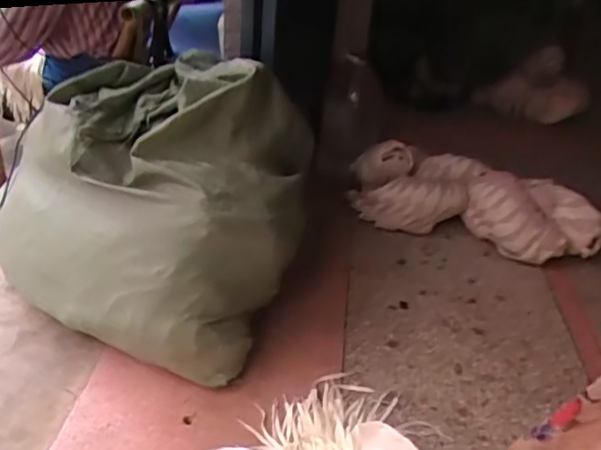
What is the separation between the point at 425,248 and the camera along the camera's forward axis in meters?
1.803

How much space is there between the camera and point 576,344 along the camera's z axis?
4.615ft

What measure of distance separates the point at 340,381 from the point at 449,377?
255mm

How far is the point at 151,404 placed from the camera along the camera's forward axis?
3.719 ft

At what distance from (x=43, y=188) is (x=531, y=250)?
50.81 inches

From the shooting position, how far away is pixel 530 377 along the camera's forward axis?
1294 millimetres

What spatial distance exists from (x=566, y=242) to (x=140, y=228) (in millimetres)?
1189

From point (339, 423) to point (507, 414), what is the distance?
35.6 cm

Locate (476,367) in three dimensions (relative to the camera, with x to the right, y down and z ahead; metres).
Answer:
(0.399, 0.325, 1.326)

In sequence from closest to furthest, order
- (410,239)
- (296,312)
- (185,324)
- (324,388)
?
(185,324)
(324,388)
(296,312)
(410,239)

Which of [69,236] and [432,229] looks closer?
[69,236]

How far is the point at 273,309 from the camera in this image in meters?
1.294

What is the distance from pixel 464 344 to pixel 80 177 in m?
0.934

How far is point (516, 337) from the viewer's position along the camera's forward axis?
1.427 m

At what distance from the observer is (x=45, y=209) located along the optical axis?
3.845 ft

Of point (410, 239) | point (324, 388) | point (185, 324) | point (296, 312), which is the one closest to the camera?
point (185, 324)

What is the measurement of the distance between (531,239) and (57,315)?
49.56 inches

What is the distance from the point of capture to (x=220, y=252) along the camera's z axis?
1.129 meters

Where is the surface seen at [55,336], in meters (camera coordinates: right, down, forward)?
(-0.549, 0.250, 1.296)

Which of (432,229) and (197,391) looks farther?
(432,229)

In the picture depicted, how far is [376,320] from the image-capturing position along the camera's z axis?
142.0 centimetres

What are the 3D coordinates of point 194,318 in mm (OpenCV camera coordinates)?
(-207, 183, 1129)

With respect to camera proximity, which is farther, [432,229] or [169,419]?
[432,229]
